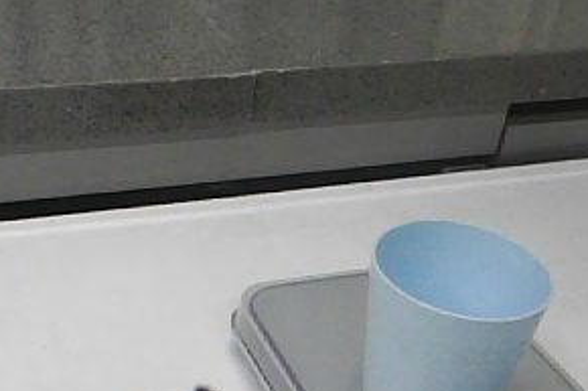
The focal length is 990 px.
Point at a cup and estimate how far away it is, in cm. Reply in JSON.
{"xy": [449, 375], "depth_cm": 41.9}
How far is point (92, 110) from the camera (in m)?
0.629
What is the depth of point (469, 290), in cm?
46.4
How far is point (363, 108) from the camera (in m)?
0.695
